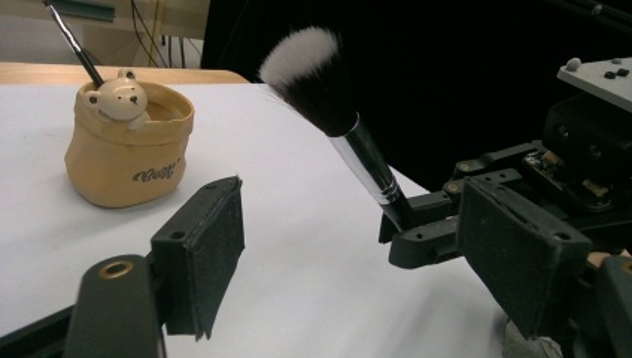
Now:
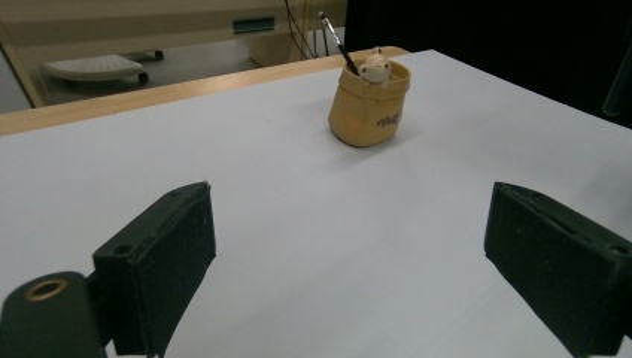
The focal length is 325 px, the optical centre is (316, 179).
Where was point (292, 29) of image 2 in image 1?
[138, 28]
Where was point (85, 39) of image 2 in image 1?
out of view
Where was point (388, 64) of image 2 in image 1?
[137, 97]
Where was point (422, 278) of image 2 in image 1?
out of view
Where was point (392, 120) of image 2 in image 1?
[163, 173]
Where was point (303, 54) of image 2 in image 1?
[152, 60]
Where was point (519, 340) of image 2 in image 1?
out of view
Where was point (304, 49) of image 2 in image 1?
[154, 55]
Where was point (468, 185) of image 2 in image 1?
[255, 270]
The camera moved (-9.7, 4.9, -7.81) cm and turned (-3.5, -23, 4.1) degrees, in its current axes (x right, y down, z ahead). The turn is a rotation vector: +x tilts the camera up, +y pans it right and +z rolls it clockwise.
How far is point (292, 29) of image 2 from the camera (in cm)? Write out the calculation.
In image 1: (138, 28)
Lens distortion: small
Without the rotation = (138, 28) rotated by (3.5, 23, -4.1) degrees = (271, 32)
Parallax in x = 271 - 292 = -21 px
Pixels from centre = 271 - 316 = -45 px
Depth = (focal length * move right - pixels from centre * move ahead) / parallax = (325 * (-9.7) - (-45) * (-7.81)) / (-21) = (-3152.5 - 351.45) / (-21) = -3503.95 / (-21) = 166.9 cm
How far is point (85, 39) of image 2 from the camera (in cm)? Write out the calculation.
In image 1: out of view, so can't triangulate
Depth by eye ≈ 117.9 cm
